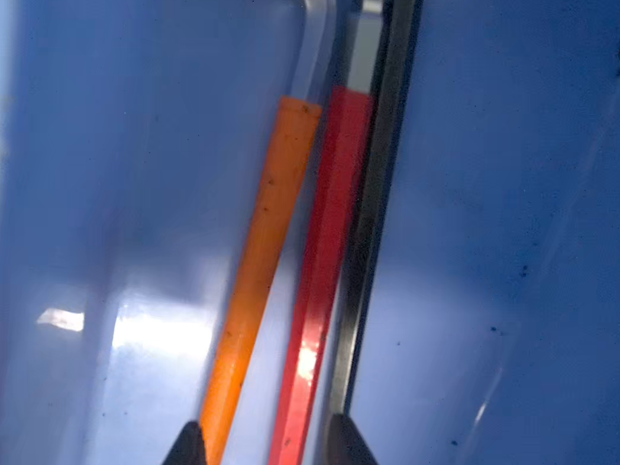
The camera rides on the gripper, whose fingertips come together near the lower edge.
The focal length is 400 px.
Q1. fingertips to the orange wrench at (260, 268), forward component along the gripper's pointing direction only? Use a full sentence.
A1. Measured along the approach axis, the fingertips are short of the orange wrench at (260, 268) by 36 mm.

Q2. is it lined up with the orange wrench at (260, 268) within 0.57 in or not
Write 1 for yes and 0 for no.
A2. 0

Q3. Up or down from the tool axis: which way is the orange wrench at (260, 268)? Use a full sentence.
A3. In gripper coordinates, the vertical direction toward the orange wrench at (260, 268) is up.

